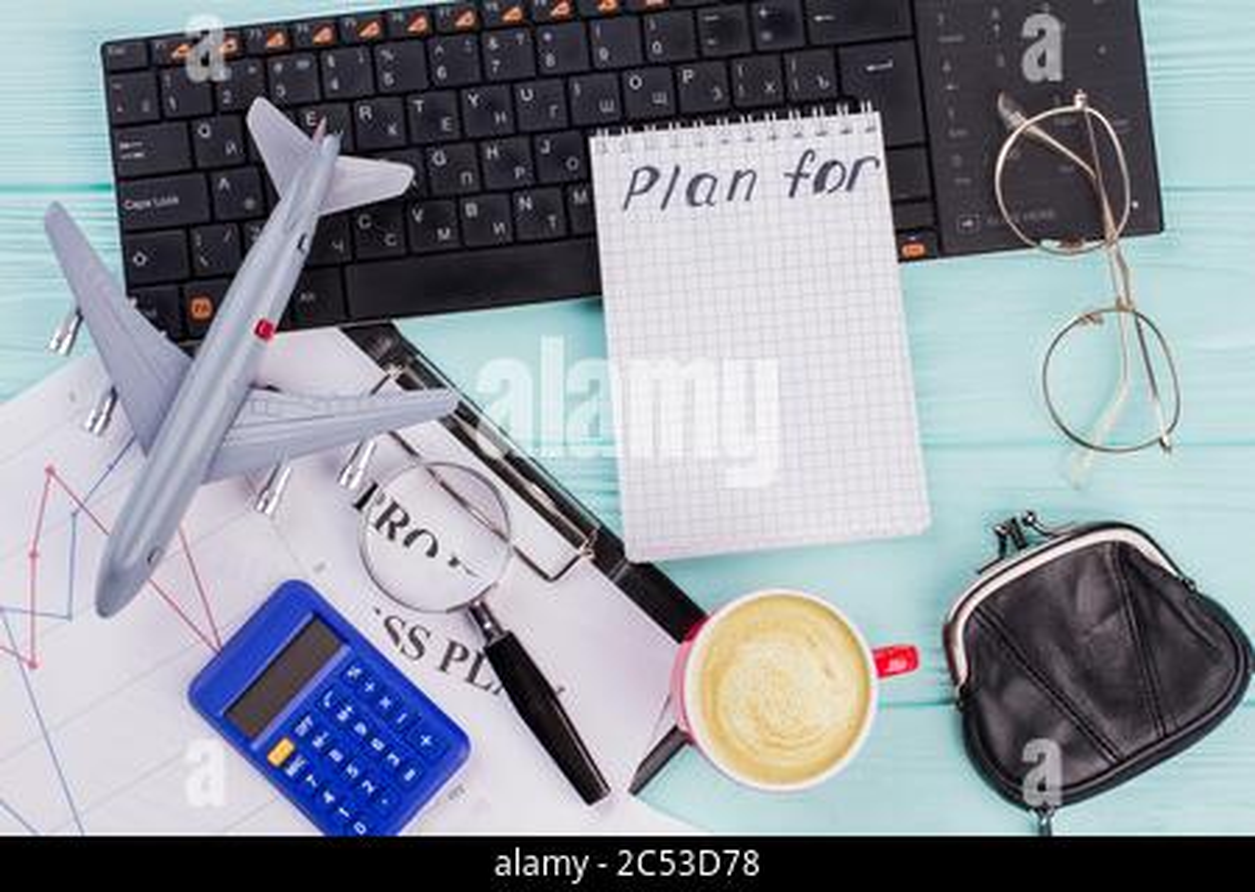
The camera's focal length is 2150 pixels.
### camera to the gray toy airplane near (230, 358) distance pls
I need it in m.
approximately 0.720 m

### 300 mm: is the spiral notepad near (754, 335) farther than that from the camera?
yes

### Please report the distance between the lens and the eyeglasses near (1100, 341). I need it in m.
approximately 0.776 m

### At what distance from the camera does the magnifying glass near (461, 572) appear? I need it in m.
approximately 0.764 m

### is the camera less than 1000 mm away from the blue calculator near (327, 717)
yes

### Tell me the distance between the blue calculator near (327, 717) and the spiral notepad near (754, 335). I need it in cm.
approximately 20.1 cm

